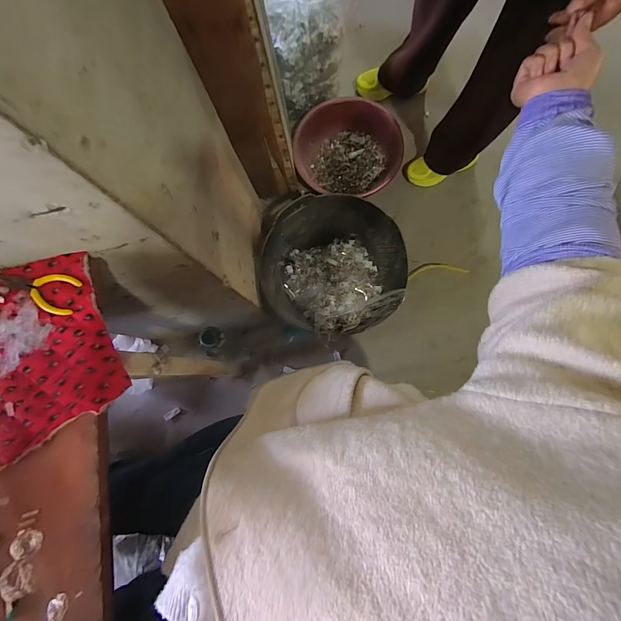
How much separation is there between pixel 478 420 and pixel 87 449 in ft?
1.481

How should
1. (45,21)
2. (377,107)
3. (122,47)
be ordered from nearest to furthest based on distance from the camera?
(45,21) < (122,47) < (377,107)

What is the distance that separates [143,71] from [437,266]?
2.993 ft

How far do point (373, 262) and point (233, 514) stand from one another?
0.935m

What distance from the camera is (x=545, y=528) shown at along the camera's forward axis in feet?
0.470

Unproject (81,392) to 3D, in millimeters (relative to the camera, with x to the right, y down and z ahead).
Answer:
(-290, 106, 412)

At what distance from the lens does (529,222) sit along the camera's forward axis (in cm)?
35.1

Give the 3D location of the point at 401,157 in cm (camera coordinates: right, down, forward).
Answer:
(31.6, -52.5, 115.3)

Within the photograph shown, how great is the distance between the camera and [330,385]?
1.462ft

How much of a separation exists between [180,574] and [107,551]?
0.407 ft

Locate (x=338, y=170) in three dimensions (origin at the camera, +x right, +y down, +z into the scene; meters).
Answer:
(0.104, -0.511, 1.230)

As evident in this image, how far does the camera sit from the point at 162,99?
52.7 cm

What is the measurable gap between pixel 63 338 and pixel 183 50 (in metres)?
0.589

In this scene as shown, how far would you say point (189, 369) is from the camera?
0.765 meters

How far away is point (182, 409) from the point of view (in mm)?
1159

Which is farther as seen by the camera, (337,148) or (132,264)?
(337,148)

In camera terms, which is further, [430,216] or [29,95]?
[430,216]

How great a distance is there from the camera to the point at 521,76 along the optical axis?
430 millimetres

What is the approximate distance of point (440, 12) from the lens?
89.8 centimetres

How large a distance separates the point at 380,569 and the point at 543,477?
10.3cm

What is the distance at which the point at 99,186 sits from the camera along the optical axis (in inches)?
13.01

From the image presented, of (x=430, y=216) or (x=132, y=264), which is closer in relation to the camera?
(x=132, y=264)

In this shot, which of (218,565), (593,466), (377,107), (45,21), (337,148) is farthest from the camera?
(337,148)
